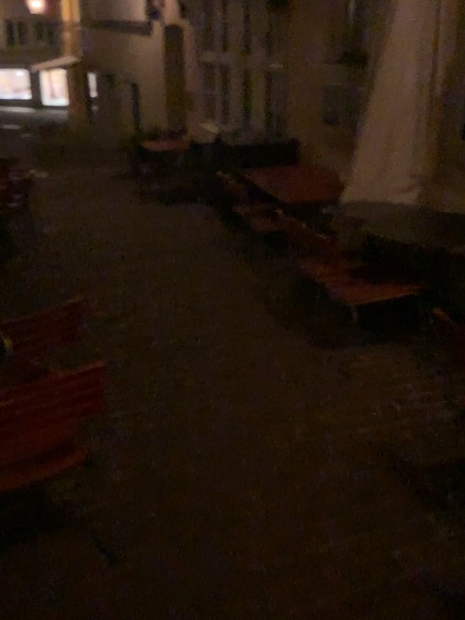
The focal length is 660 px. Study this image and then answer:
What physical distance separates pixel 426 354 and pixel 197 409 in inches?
52.8

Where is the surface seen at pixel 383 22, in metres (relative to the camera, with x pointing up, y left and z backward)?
(1.86, -0.98, -4.16)

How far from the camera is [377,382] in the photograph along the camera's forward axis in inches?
135

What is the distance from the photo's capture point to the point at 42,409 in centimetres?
193

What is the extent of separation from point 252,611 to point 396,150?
10.5 ft

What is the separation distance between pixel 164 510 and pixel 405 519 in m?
0.88

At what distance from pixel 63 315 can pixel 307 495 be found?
115 cm

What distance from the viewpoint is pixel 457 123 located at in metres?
4.32

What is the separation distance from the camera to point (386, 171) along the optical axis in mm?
4389

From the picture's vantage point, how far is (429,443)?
283 centimetres

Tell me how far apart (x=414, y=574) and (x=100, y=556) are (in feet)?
3.37

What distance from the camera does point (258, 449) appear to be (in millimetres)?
2889

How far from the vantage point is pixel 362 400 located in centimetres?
325

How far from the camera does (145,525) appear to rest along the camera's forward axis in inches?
95.4

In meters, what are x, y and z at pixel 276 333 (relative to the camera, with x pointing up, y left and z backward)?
(-0.15, -0.28, -4.18)

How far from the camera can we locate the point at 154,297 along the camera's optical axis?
16.2 ft

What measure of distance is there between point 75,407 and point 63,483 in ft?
2.55

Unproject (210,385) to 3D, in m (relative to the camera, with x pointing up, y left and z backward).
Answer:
(-0.40, 0.12, -3.52)
